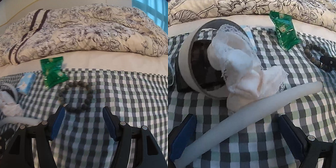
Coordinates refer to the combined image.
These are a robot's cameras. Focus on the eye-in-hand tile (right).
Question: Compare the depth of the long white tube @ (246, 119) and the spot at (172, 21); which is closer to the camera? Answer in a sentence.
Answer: That's the long white tube @ (246, 119).

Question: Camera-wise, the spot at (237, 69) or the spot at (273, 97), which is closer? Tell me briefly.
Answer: The spot at (237, 69), I think.

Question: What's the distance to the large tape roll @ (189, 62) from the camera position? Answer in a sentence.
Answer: The depth is 7.3 cm.

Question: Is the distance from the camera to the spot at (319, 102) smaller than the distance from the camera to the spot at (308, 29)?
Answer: yep

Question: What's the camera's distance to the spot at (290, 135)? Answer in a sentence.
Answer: I'd estimate 8.3 cm.

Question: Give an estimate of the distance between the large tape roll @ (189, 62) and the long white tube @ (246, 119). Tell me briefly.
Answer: About 6.7 cm apart.

